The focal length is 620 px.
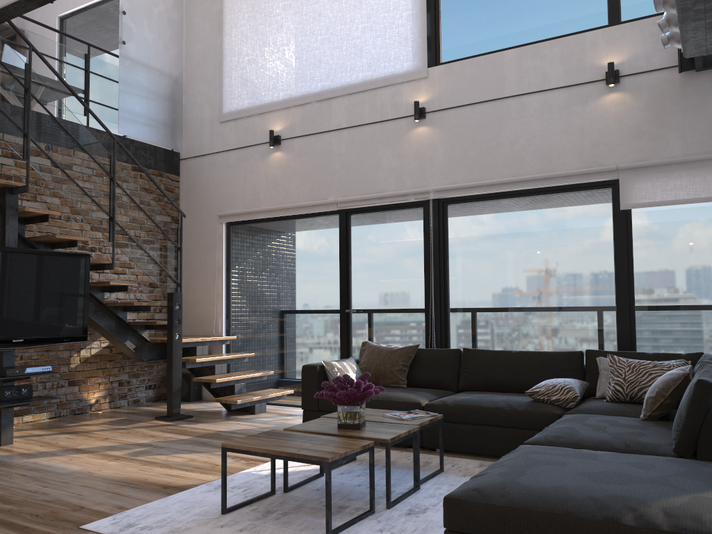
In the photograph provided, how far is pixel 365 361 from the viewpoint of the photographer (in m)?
5.26

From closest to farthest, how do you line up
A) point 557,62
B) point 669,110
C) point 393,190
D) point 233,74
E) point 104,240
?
point 669,110
point 557,62
point 393,190
point 104,240
point 233,74

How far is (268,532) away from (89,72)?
217 inches

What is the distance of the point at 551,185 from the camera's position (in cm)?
521

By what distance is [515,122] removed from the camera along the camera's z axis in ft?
17.7

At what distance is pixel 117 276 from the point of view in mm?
6636

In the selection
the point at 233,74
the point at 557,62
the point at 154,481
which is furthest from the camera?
the point at 233,74

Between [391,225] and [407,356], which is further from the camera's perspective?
[391,225]

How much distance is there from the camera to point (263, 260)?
6.85m

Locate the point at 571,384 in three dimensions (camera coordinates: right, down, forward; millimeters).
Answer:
(1461, 733, 4171)

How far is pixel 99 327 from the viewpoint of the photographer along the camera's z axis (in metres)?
5.86

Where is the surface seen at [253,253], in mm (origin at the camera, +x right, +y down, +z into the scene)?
(-1151, -259, 6920)

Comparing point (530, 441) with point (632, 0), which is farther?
point (632, 0)

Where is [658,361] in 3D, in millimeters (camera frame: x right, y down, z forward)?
(2110, 592, 4306)

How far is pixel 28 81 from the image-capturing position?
480 cm

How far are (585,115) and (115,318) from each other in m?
4.70

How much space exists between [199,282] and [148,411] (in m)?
1.61

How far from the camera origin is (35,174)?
5886 millimetres

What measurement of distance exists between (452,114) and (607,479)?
162 inches

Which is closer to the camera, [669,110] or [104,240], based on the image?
[669,110]

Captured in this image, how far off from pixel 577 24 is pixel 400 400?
3.49m

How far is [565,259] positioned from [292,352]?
2.97 metres

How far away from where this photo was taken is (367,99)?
243 inches
